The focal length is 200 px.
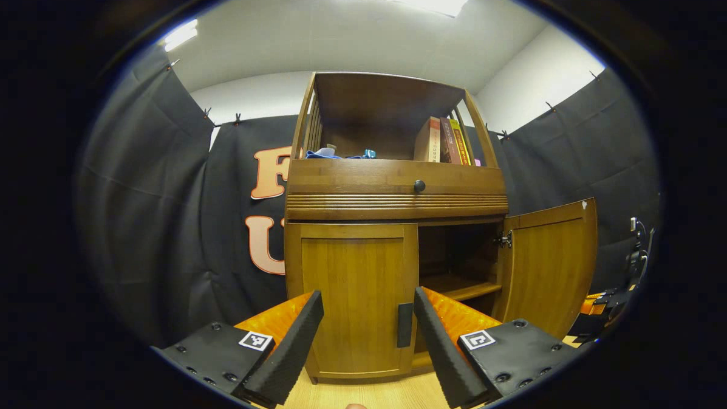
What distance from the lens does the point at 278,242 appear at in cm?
77.8

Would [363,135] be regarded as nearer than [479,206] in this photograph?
No

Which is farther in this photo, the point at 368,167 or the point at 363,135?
the point at 363,135

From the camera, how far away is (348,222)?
1.283 ft

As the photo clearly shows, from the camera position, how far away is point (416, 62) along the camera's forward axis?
1555 millimetres

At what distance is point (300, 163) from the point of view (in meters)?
0.414

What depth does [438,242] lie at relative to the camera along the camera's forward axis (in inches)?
28.46

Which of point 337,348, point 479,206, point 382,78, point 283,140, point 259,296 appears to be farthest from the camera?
point 283,140

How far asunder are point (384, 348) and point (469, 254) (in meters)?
0.445

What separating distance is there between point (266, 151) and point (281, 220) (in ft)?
1.451

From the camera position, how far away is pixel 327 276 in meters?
0.362

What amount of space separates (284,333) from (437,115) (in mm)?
967

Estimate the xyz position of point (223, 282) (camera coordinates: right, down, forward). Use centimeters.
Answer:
(-67.6, 42.4, 68.3)

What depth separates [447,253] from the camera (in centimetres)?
71.4

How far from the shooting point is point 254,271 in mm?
759

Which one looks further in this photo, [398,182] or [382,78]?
[382,78]

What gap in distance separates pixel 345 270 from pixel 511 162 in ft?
4.065

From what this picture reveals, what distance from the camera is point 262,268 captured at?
29.92 inches

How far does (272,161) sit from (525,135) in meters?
1.658

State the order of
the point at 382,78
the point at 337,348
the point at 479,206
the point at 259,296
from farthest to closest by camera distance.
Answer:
the point at 259,296 → the point at 382,78 → the point at 479,206 → the point at 337,348

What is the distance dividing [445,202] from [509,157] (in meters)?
1.026

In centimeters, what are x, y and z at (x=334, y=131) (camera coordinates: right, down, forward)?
(-13.5, -38.9, 84.8)

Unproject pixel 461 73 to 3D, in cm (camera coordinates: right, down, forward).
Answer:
(119.2, -181.8, 161.7)
